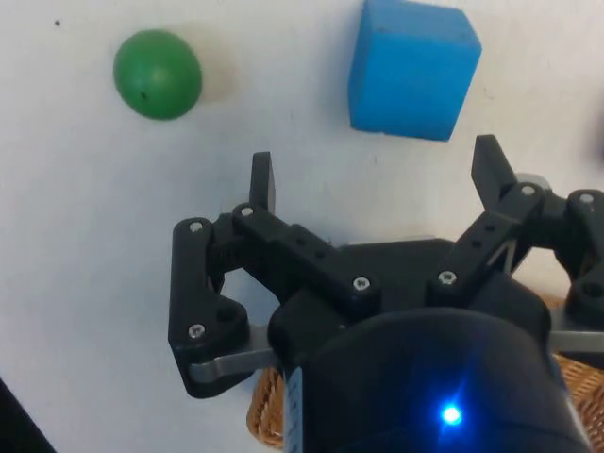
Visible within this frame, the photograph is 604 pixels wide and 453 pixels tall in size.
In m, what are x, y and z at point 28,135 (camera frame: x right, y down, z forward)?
(-0.164, -0.060, 0.344)

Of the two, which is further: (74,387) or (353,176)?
(74,387)

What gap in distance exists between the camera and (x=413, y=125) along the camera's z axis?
27.5cm

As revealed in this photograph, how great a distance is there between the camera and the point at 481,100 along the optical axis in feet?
1.058

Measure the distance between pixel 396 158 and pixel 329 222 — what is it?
63 millimetres

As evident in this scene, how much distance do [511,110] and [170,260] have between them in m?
0.241

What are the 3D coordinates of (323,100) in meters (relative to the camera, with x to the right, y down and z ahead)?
(0.011, -0.077, 0.325)

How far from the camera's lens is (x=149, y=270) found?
41.0 centimetres

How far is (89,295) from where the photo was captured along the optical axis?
42.7 cm

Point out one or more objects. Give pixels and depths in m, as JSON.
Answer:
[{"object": "blue cube", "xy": [411, 68], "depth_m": 0.256}, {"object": "green ball", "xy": [158, 74], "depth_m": 0.275}]

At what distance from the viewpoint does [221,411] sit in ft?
1.687

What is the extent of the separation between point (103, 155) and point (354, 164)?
0.502 feet

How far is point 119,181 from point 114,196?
0.042 feet

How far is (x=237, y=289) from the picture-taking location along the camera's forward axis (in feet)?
1.374

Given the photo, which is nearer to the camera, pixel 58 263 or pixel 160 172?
pixel 160 172

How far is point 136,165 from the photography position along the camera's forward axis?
0.355 metres

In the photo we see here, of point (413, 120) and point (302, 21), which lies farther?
point (302, 21)

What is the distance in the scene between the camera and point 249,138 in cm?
34.1
